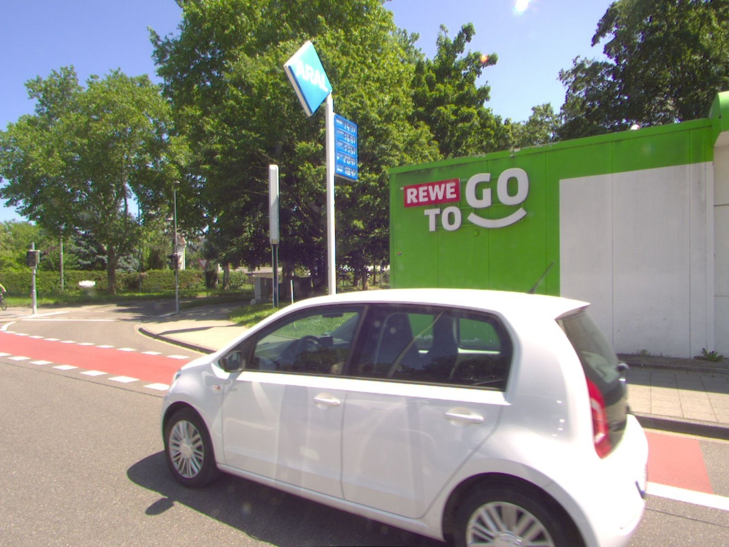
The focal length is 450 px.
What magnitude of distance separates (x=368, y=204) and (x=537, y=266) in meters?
9.71

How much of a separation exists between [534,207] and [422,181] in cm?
245

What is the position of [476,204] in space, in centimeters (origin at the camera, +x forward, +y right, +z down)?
(909, 228, -134)

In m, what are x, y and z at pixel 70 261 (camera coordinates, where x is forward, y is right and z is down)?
(52.87, -34.71, -1.39)

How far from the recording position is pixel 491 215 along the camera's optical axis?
9.03m

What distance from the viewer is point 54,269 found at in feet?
171

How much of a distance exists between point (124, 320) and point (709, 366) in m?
19.8

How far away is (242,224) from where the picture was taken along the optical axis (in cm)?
2265

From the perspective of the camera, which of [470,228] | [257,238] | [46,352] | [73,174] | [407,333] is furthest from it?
[73,174]

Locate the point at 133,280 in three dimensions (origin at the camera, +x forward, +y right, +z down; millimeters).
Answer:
(57494, -29733, 803)

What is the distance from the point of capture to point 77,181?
136 ft

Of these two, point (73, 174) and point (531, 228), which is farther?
point (73, 174)

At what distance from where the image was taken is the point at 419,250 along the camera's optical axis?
9911 mm

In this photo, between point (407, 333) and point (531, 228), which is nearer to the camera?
point (407, 333)

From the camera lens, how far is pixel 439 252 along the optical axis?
9638 millimetres

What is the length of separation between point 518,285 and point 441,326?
6.30 meters

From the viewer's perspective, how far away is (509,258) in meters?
8.84

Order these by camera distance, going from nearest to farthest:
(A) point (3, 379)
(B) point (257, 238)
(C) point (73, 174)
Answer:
(A) point (3, 379)
(B) point (257, 238)
(C) point (73, 174)

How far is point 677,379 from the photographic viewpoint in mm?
6423

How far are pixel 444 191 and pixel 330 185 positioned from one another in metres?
5.42

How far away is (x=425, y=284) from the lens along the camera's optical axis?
985cm

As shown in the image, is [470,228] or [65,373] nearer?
[65,373]

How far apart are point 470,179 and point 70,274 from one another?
185 feet
